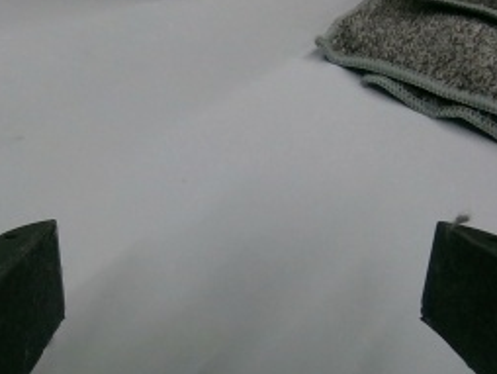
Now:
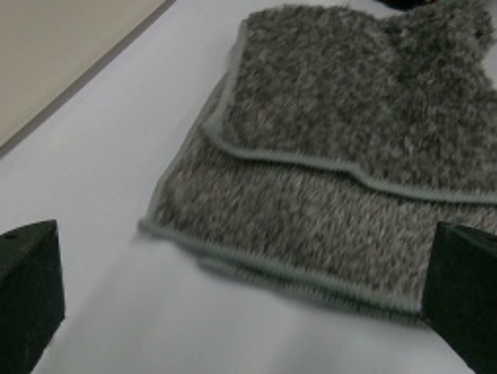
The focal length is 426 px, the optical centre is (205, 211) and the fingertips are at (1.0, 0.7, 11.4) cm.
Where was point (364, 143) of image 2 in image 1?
out of view
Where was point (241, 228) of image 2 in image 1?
[414, 53]
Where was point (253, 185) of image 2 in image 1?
[431, 26]
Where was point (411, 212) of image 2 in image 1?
out of view
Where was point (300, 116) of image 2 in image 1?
out of view
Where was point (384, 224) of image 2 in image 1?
out of view
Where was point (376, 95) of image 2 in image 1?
out of view
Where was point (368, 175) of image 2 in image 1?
out of view
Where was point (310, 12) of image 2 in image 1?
out of view
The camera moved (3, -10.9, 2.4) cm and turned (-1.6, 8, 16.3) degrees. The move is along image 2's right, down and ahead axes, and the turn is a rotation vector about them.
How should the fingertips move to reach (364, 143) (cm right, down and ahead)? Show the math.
Same point in image 1: out of view, so can't triangulate
Estimated depth ≈ 19.8 cm
Right of the camera = (x - centre x) · depth / focal length = (364 - 205) · 19.8 / 426 = 7.4 cm
Down from the camera = (y - centre y) · depth / focal length = (143 - 211) · 19.8 / 426 = -3.2 cm
Offset = (right, down, depth) - fingertips = (7.4, -3.2, 19.8) - (1.0, 0.7, 11.4) = (6.4, -3.9, 8.4) cm
Between the fingers? no
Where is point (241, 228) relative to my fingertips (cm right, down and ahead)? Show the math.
Same point in image 1: (414, 53)
Lens distortion: small
Without the rotation = (414, 53) rotated by (1.6, -8, -16.3) degrees = (296, 5)
Parallax in y = 5 - 228 = -223 px
Pixels from centre = 5 - 211 = -206 px
Depth = (focal length · move down - pixels from centre · move ahead) / parallax = (426 · (-10.9) - (-206) · 2.4) / (-223) = (-4643.4 - (-494.4)) / (-223) = -4149 / (-223) = 18.6 cm
Right of the camera = (x - centre x) · depth / focal length = (241 - 205) · 18.6 / 426 = 1.6 cm
Down from the camera = (y - centre y) · depth / focal length = (228 - 211) · 18.6 / 426 = 0.7 cm
Offset = (right, down, depth) - fingertips = (1.6, 0.7, 18.6) - (1.0, 0.7, 11.4) = (0.6, 0.0, 7.2) cm
Between the fingers? no
